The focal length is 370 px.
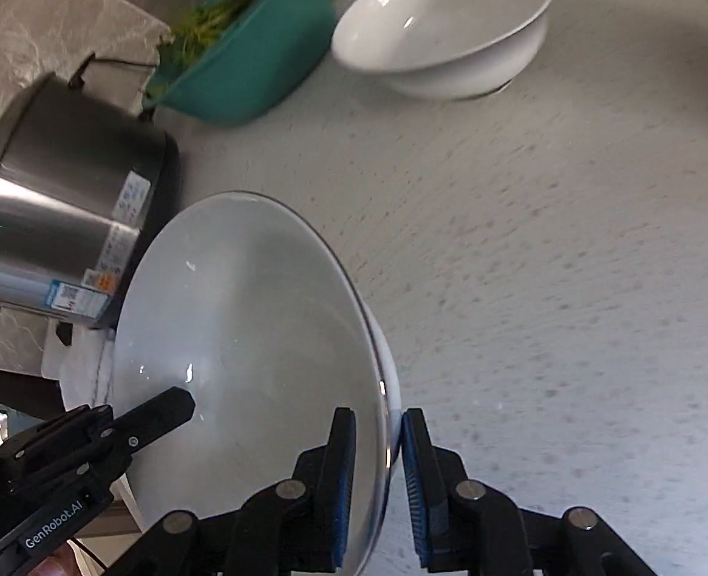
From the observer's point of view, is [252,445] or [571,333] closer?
[571,333]

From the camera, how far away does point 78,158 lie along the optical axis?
0.792 ft

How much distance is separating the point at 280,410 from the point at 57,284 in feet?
0.871

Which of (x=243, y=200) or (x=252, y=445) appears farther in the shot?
(x=252, y=445)

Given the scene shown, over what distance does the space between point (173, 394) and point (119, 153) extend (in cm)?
23.8

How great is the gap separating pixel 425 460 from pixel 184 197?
12.64 inches

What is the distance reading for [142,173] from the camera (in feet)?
0.946

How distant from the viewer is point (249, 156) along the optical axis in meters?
0.270

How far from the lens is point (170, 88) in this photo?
0.222 metres

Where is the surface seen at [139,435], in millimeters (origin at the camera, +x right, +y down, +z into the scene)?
(-107, 69, 149)

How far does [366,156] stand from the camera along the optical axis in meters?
0.200

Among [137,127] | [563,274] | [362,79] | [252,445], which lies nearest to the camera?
[563,274]

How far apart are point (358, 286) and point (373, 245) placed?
0.070ft

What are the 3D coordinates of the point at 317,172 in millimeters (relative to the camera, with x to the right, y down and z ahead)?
(-23, -71, 219)

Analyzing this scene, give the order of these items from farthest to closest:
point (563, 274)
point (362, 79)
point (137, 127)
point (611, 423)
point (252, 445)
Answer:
point (137, 127)
point (362, 79)
point (252, 445)
point (563, 274)
point (611, 423)

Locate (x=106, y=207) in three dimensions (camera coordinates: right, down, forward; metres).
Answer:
(-0.216, -0.075, 0.266)

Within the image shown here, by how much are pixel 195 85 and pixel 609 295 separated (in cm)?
28.3

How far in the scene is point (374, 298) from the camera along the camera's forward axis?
17.2 cm

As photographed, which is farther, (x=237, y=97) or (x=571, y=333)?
(x=237, y=97)

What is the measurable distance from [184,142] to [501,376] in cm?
39.5

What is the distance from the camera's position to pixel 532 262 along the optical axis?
5.34 inches

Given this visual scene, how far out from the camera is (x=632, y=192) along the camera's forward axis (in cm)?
11.7

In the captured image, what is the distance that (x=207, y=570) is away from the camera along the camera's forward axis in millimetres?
57
